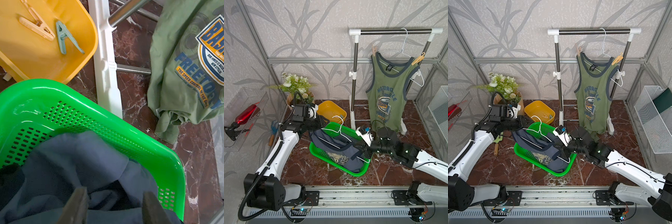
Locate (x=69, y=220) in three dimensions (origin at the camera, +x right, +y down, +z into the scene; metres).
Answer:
(-0.017, 0.041, 0.074)

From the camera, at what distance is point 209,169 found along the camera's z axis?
66.1cm

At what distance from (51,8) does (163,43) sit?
10.73 inches

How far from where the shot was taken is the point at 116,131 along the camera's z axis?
287mm

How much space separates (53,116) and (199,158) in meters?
0.549

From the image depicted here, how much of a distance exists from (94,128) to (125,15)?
20.2cm

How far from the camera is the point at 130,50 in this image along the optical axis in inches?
18.10

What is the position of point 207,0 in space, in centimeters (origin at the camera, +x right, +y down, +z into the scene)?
(20.6, -22.6, 36.1)

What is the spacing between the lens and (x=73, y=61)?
319 mm

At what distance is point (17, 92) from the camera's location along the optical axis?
0.191 metres

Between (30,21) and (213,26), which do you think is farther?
(213,26)

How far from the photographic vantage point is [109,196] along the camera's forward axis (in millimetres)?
294

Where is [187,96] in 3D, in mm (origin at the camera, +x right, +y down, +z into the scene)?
(187, -38, 424)

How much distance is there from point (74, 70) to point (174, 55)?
28.0cm

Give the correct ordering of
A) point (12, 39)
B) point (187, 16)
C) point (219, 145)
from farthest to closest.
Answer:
point (219, 145)
point (187, 16)
point (12, 39)

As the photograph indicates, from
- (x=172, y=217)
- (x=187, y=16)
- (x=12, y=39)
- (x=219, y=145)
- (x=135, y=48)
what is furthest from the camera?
(x=219, y=145)

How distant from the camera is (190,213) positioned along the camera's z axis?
0.547 metres

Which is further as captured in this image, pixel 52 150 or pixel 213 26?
pixel 213 26

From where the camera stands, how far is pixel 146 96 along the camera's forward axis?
48.0 cm

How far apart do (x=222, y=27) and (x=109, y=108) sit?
0.952ft

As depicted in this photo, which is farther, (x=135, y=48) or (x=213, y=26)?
(x=135, y=48)

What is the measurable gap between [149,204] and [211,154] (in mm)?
722

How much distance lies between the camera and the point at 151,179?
1.085 feet
